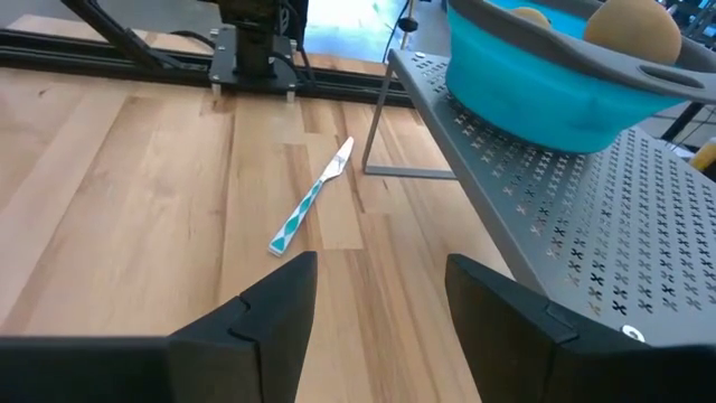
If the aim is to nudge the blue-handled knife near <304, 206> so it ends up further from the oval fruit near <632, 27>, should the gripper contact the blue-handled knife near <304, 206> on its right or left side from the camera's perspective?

right

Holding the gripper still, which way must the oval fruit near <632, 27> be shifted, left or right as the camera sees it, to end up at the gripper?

left

